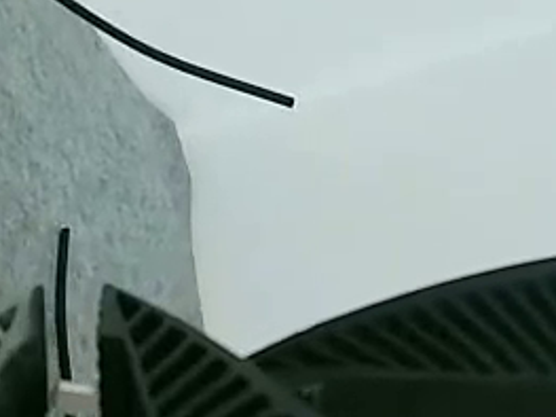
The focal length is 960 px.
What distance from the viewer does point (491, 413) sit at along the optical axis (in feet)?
0.451

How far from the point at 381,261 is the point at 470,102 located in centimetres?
11.7

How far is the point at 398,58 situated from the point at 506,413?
1.714 feet

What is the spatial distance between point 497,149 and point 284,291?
0.165 metres

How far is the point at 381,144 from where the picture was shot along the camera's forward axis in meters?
0.654

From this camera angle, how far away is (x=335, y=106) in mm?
662

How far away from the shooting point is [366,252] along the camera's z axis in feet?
2.138

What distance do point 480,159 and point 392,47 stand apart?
0.091 metres

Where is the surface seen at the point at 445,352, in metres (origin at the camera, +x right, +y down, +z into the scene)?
(0.022, 0.019, 0.136)

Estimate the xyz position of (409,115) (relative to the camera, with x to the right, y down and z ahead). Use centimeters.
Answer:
(8.5, -6.2, 65.3)

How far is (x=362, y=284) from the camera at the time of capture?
25.65 inches

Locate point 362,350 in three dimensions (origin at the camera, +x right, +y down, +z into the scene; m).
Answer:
(0.011, 0.019, 0.138)

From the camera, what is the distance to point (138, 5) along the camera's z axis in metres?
0.577

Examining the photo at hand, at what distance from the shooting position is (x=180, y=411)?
0.336ft

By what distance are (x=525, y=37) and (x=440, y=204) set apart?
11.8 cm

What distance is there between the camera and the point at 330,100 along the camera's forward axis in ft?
2.175

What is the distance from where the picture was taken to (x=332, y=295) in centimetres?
65.4
